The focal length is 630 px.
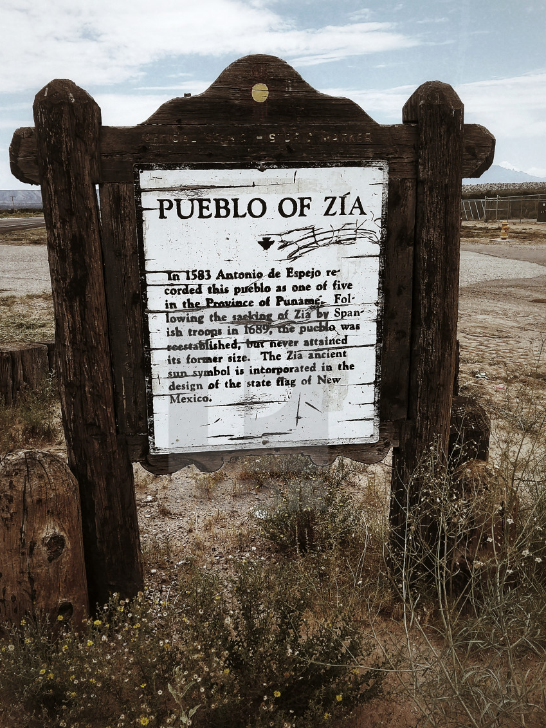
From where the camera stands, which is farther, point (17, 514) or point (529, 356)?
point (529, 356)

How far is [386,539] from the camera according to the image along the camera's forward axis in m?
3.35

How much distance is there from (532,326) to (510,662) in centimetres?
928

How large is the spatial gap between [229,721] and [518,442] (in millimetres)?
3626

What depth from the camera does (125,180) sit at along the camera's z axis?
2.72 m

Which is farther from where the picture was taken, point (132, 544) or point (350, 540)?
point (350, 540)

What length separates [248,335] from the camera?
2904 mm

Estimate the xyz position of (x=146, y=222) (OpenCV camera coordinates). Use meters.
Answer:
(-0.55, -0.62, 2.75)

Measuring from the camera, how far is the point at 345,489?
178 inches

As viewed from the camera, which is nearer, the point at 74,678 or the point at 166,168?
the point at 74,678

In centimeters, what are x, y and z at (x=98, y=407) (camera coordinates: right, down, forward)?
(-81, 20, 287)

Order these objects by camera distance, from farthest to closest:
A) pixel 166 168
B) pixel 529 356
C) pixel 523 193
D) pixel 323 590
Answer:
pixel 523 193
pixel 529 356
pixel 323 590
pixel 166 168

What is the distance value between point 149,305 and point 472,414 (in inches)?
77.9

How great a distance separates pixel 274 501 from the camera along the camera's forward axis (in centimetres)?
439

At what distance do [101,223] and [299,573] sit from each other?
1990 mm

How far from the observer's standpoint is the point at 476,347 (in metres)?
9.06

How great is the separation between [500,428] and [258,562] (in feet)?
10.1

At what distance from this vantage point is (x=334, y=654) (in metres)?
2.48

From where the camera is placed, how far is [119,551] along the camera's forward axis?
3050 mm

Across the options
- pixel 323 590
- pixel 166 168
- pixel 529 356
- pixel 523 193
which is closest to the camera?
pixel 166 168

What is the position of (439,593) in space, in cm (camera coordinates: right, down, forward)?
(55, 76, 210)

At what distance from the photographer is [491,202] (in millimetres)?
50325

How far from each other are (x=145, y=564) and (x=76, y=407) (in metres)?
1.24
